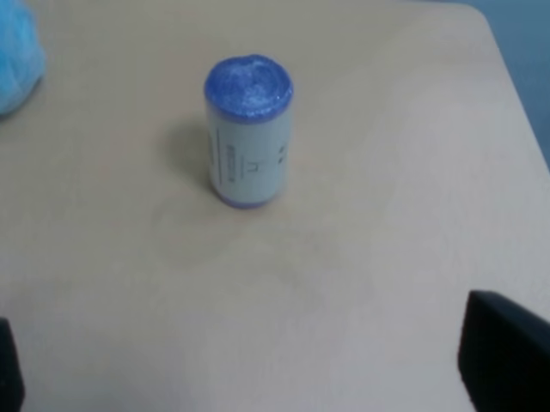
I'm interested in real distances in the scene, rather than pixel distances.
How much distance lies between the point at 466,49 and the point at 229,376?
0.426 metres

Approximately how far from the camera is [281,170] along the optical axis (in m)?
0.419

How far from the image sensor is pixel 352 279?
0.408 m

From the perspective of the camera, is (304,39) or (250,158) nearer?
(250,158)

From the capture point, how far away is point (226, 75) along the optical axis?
363 millimetres

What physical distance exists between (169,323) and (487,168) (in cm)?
31.0

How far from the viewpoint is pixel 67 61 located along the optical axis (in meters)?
0.509

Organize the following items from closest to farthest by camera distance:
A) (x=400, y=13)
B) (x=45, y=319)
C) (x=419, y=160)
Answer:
(x=45, y=319) → (x=419, y=160) → (x=400, y=13)

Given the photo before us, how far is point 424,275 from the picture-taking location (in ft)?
1.360

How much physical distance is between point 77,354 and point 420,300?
0.817ft

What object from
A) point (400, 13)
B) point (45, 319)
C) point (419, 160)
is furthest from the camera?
point (400, 13)

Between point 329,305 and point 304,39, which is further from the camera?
point 304,39

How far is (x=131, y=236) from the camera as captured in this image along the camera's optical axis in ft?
1.352

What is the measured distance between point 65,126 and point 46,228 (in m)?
0.105

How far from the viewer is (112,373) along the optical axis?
35.4 centimetres

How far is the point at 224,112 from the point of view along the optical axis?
35.5 centimetres

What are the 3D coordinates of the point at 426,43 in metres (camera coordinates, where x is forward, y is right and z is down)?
(0.570, 0.157, -0.186)

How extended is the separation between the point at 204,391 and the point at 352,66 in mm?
351

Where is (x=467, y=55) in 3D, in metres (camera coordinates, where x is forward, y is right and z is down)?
(0.564, 0.198, -0.171)

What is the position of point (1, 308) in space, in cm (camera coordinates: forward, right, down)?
(37.2, -19.5, 6.4)

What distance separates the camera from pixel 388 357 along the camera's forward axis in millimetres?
376

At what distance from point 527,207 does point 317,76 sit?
230 millimetres

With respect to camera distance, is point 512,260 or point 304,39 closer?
point 512,260
